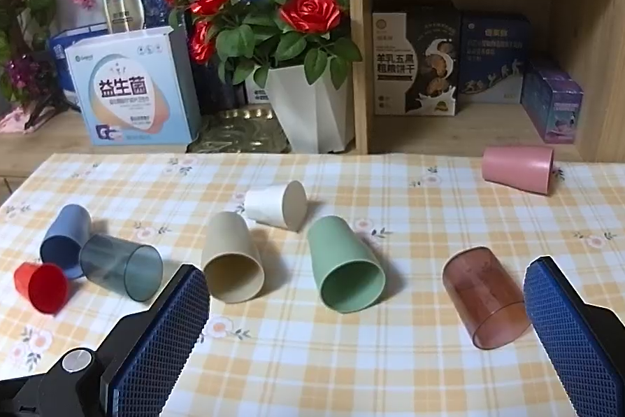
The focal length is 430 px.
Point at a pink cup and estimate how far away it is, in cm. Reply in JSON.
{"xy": [515, 166], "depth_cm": 61.1}
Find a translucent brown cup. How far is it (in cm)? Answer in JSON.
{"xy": [488, 299], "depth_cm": 37.8}
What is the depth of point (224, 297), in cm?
45.7
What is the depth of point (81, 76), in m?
0.767
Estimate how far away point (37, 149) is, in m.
0.865
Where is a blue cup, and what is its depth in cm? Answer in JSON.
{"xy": [61, 248], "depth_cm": 47.3}
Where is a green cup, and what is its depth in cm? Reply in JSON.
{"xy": [340, 292], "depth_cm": 46.5}
